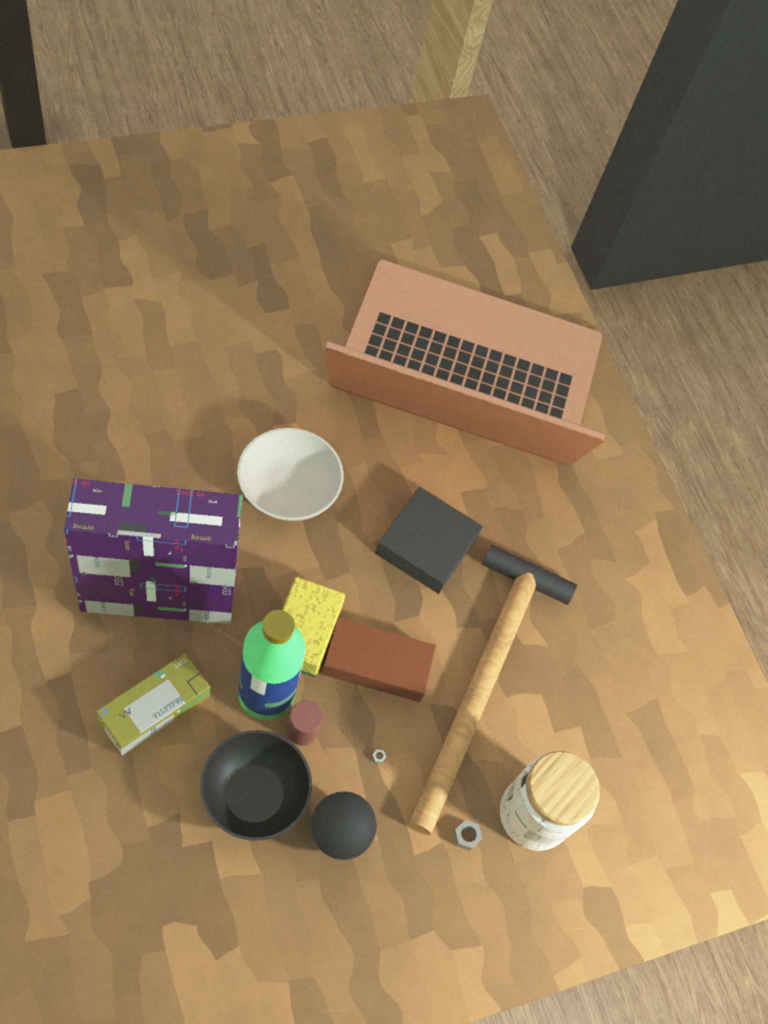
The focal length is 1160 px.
Identify whichever of the laptop @ (472, 358) and the bottle @ (271, 666) lies farther from the camera.
Answer: the laptop
Which one is more in the foreground, the box @ (153, 550) or the point at (436, 350)?
Answer: the box @ (153, 550)
What is the depth value of the point at (61, 387)?
Answer: approximately 1.40 m
depth of the point at (590, 1005)
Answer: approximately 1.82 m
Please report the distance between the lens and the point at (670, 494).
Answer: approximately 1.46 m
Depth reading at the point at (7, 170)?
Answer: approximately 1.54 m
From the camera, how far is the point at (555, 647)?
Answer: approximately 1.33 m
How much distance separates the camera from the point at (515, 424)?
Answer: approximately 1.32 m
